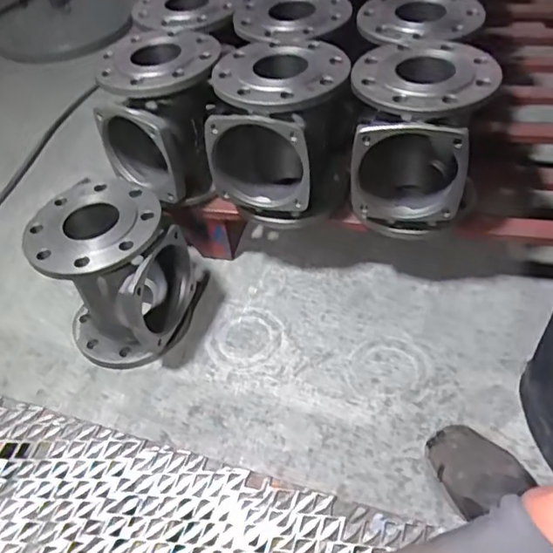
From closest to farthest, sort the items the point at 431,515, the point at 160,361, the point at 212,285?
the point at 431,515, the point at 160,361, the point at 212,285

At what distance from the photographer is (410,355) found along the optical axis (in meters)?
0.888

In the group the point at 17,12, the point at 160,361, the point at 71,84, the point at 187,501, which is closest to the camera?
the point at 187,501

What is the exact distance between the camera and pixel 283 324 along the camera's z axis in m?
0.946

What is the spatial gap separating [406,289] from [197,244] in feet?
1.244

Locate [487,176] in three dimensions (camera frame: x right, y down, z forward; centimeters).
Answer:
(37.4, -17.7, 101.6)

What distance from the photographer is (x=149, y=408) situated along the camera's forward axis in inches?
33.43

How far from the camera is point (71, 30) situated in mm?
1776

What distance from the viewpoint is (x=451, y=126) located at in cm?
73.6

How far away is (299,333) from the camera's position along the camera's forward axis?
92.9cm

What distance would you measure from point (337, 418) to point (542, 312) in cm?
39.2

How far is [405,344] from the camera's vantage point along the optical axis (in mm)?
902

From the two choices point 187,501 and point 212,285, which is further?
point 212,285

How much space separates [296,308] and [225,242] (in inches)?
7.20

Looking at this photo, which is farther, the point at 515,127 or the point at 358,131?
the point at 515,127

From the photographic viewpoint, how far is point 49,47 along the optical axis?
1.784m

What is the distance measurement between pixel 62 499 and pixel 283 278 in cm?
54.6

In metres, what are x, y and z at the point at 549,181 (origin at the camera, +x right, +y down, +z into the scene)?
(0.475, -0.164, 0.994)

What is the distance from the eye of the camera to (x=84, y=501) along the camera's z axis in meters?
0.556

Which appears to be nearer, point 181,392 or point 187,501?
point 187,501

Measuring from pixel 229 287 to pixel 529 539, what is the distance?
30.90 inches

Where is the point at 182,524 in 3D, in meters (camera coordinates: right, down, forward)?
(-0.087, 0.231, 0.532)

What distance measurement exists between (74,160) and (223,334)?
0.597m
